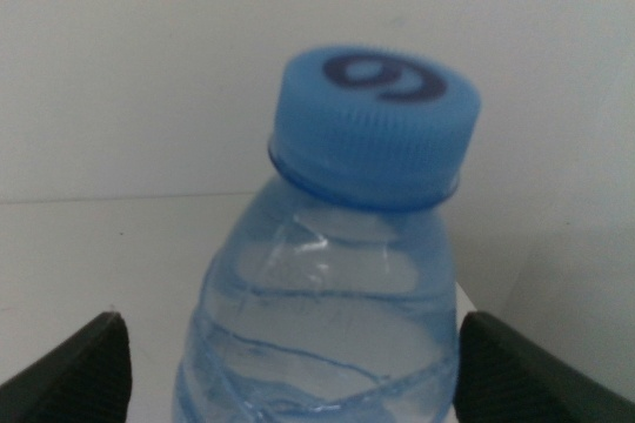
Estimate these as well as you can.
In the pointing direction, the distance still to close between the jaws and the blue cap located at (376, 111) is 9.2 in.
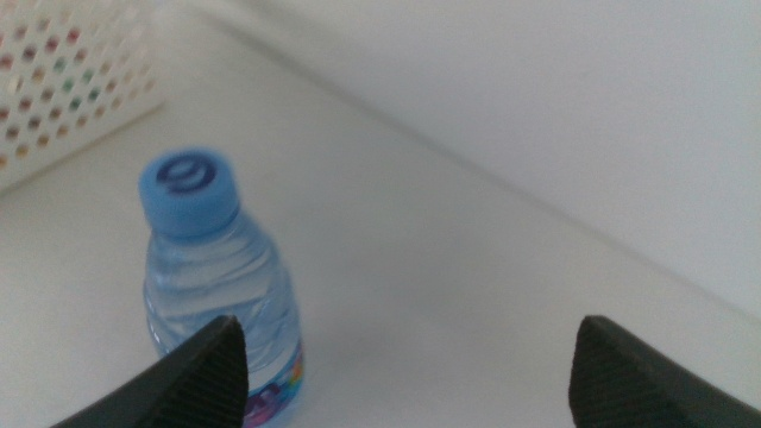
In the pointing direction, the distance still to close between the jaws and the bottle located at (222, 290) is 3.8 in.
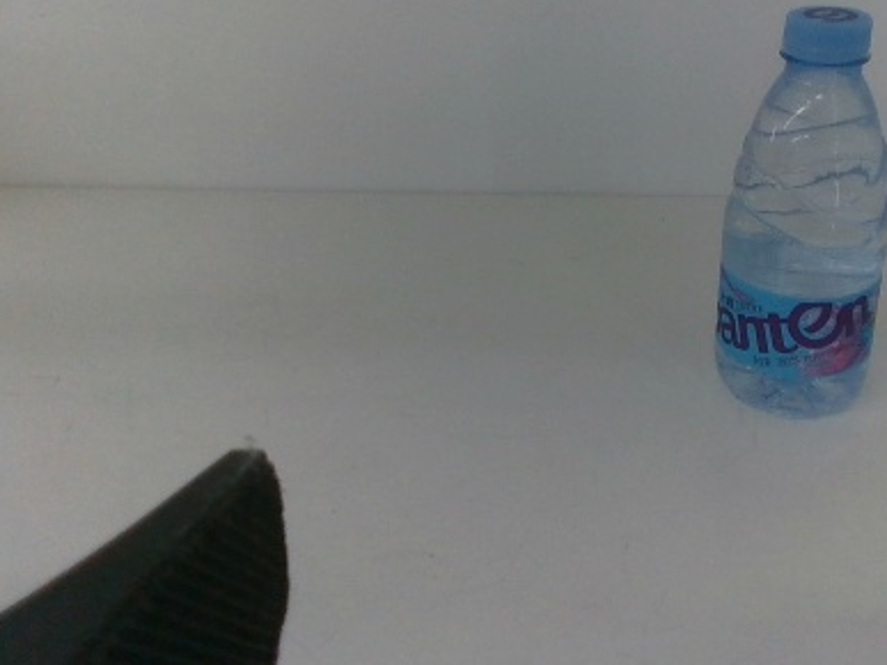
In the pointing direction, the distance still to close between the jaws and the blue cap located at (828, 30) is 11.2 in.
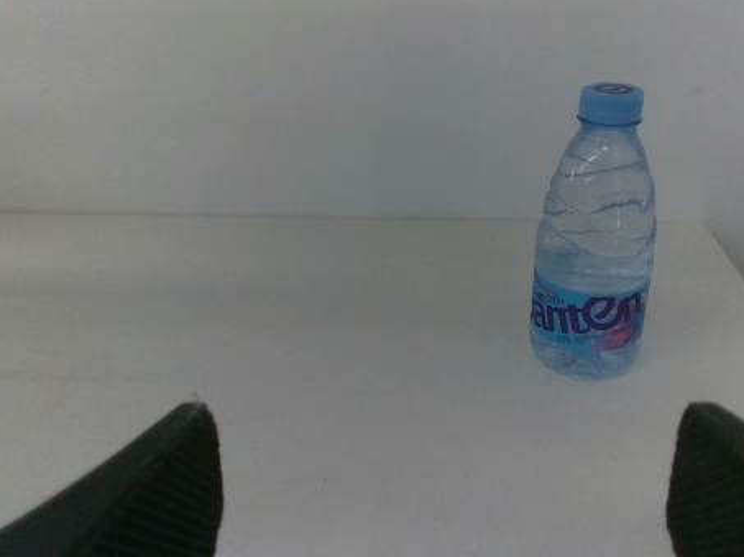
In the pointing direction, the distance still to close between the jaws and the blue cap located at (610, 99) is 11.1 in.
